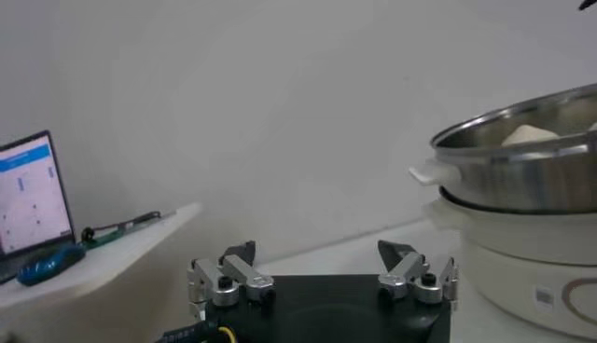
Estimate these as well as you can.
### I want to know how far the surface at <515, 301> is from the surface at <177, 85>. Reply in plain English.
The straight-line distance between the surface at <515, 301> and the surface at <177, 85> is 30.0 inches.

### In three-dimensional space, how far apart are the surface at <409, 58> and the surface at <424, 244>? Reply in plain English.
As the crow flies, the surface at <409, 58> to the surface at <424, 244> is 15.7 inches.

### What is the distance between the camera and the surface at <515, 301>? Reply in plain English.
From where the picture was taken, the surface at <515, 301> is about 13.7 inches away.

